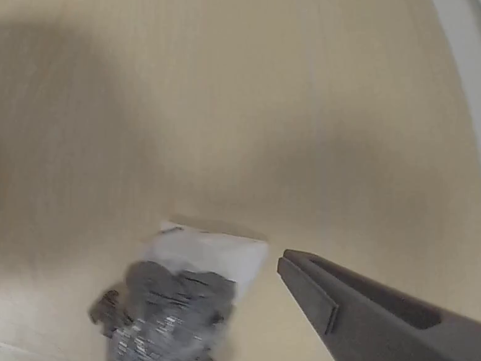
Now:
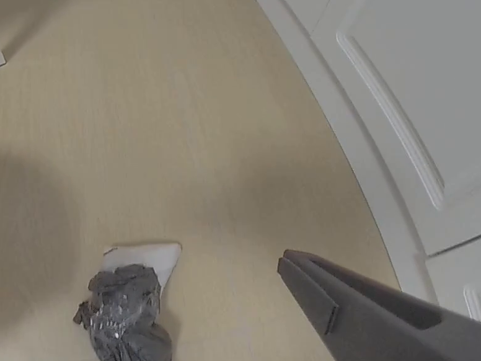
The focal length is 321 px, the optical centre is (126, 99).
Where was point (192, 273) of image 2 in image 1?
[271, 288]
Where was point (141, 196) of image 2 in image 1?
[231, 157]
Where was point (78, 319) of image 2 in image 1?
[97, 314]
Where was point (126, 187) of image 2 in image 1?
[214, 138]
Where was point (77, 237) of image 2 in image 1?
[126, 192]
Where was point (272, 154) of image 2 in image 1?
[408, 150]
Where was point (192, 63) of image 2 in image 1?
out of view
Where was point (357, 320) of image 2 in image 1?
on the gripper
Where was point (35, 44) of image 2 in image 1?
out of view
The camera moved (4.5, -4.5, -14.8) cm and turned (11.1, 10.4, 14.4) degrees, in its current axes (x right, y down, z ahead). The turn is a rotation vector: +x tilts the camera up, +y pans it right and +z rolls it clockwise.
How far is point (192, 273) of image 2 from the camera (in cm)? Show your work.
In image 1: (271, 288)
Lens distortion: too large to triangulate
Depth ≈ 38.6 cm
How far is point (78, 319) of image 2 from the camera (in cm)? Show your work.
In image 1: (97, 314)
Lens distortion: too large to triangulate
Depth ≈ 33.3 cm
